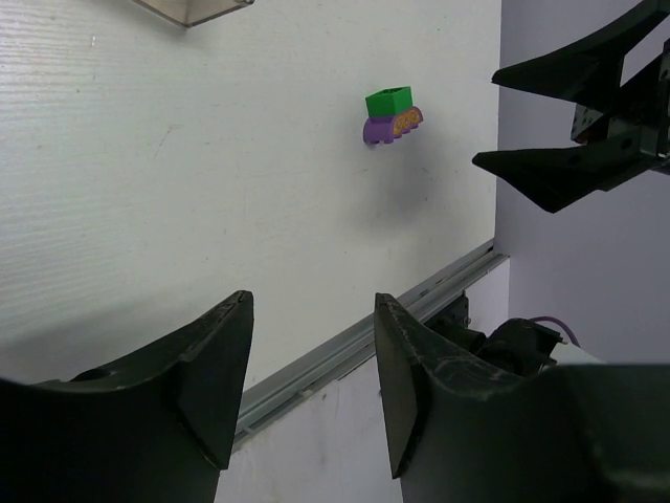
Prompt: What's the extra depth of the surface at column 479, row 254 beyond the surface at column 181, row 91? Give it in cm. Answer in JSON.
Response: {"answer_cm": 42.8}

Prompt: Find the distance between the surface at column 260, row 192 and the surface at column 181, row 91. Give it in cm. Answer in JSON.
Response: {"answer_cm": 9.0}

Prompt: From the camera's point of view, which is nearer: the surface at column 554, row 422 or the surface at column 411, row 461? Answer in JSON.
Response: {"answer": "surface at column 554, row 422"}

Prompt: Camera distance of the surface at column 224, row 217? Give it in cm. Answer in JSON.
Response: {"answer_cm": 29.8}

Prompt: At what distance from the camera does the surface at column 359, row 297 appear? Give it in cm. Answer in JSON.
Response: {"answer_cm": 43.5}

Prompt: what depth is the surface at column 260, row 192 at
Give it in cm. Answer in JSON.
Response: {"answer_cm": 31.8}

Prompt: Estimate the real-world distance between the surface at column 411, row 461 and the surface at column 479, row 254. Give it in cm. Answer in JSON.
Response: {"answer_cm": 65.4}

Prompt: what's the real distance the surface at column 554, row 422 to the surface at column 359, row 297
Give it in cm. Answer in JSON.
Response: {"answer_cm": 40.0}

